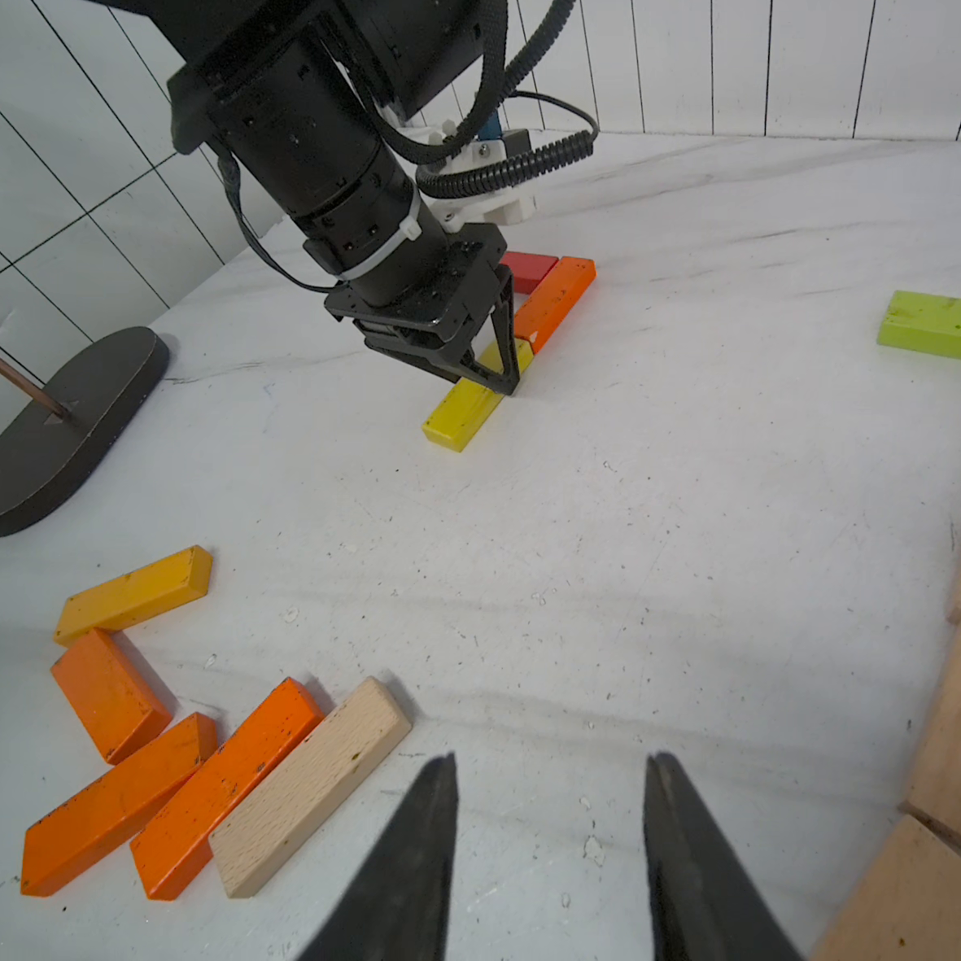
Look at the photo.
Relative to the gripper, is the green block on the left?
No.
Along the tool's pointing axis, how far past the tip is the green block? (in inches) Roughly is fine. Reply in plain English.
9 in along the approach axis.
